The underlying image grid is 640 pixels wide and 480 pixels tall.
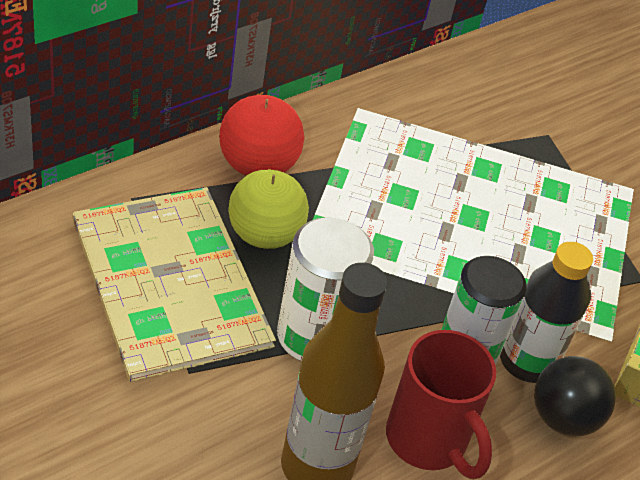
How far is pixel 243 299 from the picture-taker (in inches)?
41.24

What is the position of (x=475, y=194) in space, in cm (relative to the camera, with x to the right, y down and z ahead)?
(15.5, -4.5, 119.0)

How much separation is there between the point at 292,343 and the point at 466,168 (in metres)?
0.312

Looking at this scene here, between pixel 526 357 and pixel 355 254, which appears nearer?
pixel 355 254

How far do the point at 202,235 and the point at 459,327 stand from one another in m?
0.267

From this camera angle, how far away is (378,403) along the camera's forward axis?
3.307 feet

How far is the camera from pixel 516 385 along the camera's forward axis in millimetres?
1041

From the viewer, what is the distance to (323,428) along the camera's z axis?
872 millimetres

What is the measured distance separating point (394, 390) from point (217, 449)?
164 mm

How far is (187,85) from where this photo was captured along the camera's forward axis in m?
1.553

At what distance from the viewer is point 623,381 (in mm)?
1032

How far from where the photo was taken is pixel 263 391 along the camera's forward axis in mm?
1000

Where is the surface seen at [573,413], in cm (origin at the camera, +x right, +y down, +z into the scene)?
(20.6, 14.1, 96.8)

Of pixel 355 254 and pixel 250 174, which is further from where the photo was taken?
pixel 250 174

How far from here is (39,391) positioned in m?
0.970

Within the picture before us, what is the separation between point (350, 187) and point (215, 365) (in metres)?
0.257

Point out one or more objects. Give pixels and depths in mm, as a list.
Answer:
- bottle (338,383): 835 mm

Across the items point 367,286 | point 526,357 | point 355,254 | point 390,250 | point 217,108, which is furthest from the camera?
point 217,108
